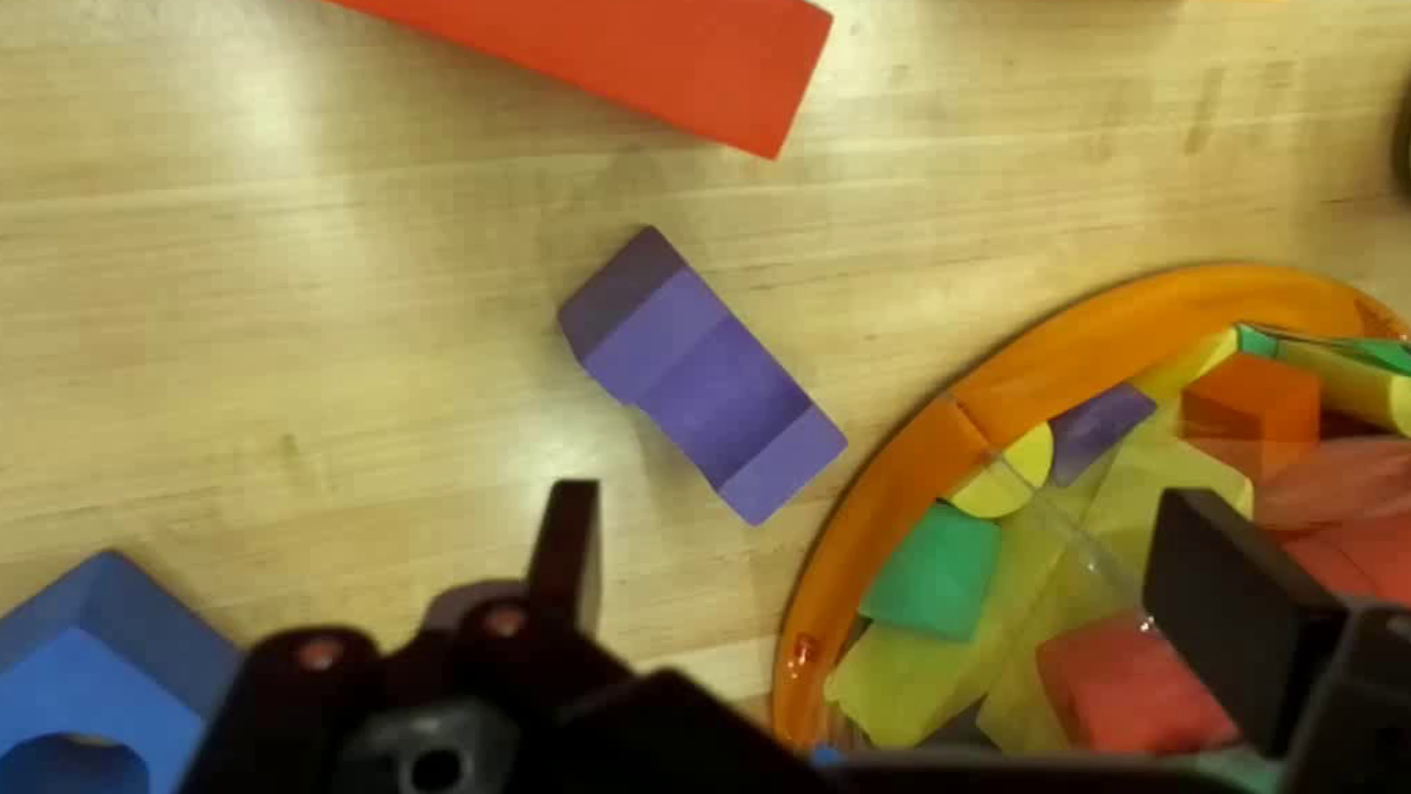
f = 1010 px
Q: Find the true width of the purple notched block at (710, 382). Give it in cm. Digits only.
A: 3.5
Q: What is the length of the purple notched block at (710, 382) at its widest or tallest, whichever is longer (cm)? Digits only.
A: 8.5
